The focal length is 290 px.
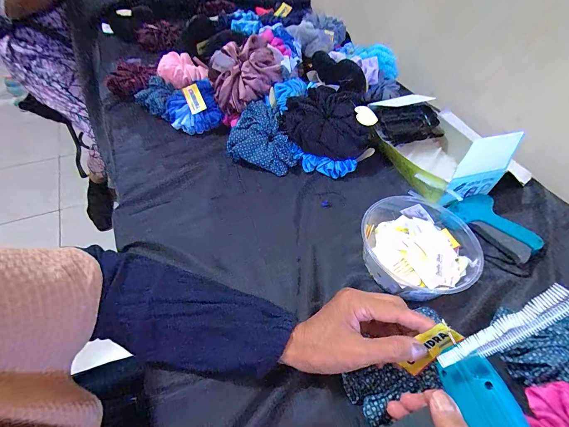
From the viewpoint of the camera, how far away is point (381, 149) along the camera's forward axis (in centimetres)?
52.0

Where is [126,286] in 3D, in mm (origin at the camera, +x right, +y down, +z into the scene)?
(-159, 73, 292)

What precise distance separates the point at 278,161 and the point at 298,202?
90 millimetres

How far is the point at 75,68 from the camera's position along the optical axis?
0.972 m

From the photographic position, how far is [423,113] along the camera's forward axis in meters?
0.550

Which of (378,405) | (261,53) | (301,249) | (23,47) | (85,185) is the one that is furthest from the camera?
(85,185)

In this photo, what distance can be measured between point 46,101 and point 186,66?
70.9 cm

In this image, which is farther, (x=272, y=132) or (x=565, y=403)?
(x=272, y=132)

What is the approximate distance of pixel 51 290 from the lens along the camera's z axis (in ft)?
0.809

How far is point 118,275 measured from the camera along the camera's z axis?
295 mm

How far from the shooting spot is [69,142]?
153.5 cm

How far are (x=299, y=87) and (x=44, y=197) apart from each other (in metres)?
1.559

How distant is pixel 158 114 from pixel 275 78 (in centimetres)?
24.4

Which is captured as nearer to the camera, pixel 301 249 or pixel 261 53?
pixel 301 249

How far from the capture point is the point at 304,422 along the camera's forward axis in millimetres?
282

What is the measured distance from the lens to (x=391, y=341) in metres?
0.258

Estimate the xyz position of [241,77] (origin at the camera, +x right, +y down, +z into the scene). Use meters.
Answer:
(-0.078, -0.250, 0.535)

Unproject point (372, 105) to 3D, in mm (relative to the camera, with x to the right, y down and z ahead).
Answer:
(171, -209, 565)

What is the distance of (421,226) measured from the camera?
397 millimetres

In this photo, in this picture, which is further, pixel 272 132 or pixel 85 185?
pixel 85 185

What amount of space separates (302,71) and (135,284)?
2.068ft

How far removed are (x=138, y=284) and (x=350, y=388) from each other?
9.46 inches

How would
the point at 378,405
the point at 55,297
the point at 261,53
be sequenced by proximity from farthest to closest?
the point at 261,53
the point at 378,405
the point at 55,297
